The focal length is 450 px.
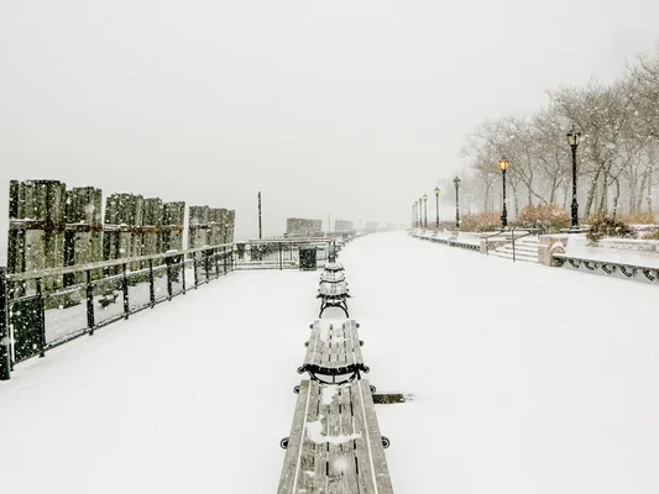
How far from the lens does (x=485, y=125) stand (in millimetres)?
56076

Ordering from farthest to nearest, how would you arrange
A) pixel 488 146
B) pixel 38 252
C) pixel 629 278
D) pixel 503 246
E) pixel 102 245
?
pixel 488 146 > pixel 503 246 > pixel 629 278 > pixel 102 245 > pixel 38 252

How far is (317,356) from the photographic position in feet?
15.4

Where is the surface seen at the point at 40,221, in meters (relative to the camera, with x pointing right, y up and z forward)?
(-5.90, 0.52, 9.31)

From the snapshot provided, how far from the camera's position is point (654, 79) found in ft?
92.9

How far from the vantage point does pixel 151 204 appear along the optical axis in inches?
609

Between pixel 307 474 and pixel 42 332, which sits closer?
pixel 307 474

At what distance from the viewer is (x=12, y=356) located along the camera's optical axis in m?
5.77

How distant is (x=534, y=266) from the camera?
62.3 ft

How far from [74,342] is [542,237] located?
1783 cm

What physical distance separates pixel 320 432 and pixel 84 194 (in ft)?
33.5

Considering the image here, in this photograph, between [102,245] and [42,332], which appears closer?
[42,332]

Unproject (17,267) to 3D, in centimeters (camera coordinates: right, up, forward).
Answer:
(-619, -41, 907)

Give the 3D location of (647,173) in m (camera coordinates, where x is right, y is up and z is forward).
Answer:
(30.11, 6.97, 42.97)

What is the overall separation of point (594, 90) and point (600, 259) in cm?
2826

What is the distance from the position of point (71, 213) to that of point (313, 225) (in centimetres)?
3277

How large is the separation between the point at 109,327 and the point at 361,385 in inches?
251

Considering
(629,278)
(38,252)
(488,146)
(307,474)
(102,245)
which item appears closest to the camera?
(307,474)

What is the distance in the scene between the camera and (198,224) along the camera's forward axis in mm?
19993

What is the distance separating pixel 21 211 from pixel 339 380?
7.60 m

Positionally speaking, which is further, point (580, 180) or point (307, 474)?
point (580, 180)

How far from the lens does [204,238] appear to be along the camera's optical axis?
19.9m

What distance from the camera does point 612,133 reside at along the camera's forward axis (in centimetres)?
3569
